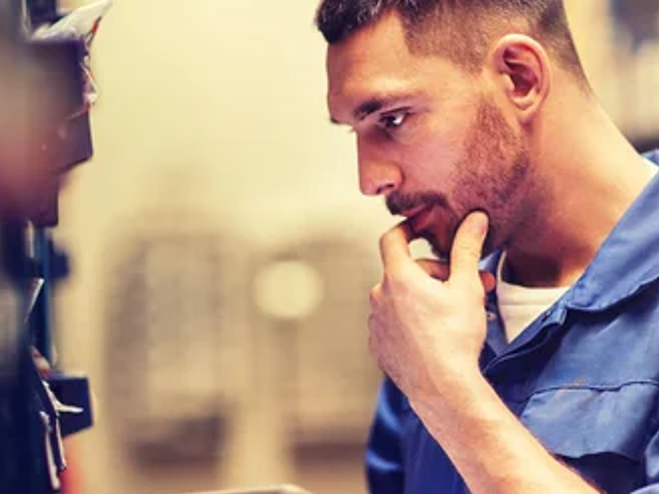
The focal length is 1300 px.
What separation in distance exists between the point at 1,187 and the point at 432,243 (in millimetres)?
963

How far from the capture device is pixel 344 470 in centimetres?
744

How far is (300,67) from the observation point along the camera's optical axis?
7.68m

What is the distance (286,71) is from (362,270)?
126cm

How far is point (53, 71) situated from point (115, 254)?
6529mm

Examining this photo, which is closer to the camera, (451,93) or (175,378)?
(451,93)

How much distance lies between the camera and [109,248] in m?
7.51

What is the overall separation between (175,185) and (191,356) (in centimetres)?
99

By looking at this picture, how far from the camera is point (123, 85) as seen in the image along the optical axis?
7.55m

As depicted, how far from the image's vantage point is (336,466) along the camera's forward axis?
7440mm

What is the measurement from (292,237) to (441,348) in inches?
234

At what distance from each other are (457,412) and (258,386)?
614 centimetres

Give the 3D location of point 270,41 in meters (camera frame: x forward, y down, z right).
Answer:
(7.63, -1.20, -0.34)

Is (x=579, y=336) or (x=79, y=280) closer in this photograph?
(x=579, y=336)

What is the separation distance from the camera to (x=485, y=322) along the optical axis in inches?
63.3

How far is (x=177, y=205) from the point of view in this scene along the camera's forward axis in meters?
7.57

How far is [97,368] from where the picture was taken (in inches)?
297

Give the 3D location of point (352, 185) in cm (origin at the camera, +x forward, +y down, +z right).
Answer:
(760, -36, 14)

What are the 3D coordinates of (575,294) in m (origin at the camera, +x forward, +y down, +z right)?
(1.67, 0.06, 0.32)

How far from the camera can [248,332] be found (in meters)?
7.56

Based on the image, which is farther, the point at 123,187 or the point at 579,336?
the point at 123,187
